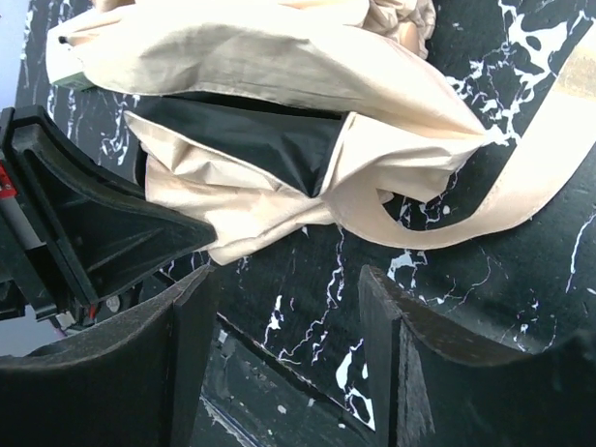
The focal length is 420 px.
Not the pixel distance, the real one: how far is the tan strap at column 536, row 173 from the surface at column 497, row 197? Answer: 0.8 inches
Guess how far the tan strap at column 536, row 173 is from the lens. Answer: 8.2 inches
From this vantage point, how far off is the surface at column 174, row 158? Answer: 8.9 inches
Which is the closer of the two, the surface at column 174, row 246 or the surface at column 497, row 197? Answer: the surface at column 497, row 197
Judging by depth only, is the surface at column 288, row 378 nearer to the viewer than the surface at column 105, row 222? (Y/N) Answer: N
